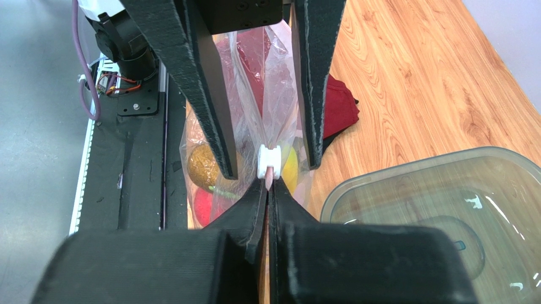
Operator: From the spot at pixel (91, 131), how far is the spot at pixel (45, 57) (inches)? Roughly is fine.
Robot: 8
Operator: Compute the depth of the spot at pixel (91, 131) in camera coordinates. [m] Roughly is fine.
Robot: 0.47
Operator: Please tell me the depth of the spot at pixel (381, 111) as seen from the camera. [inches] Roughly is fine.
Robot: 21
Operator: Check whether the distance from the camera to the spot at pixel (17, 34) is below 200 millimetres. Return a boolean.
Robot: False
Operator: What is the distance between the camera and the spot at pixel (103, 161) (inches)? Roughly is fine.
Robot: 18
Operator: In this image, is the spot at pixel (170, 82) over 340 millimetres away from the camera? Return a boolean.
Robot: True
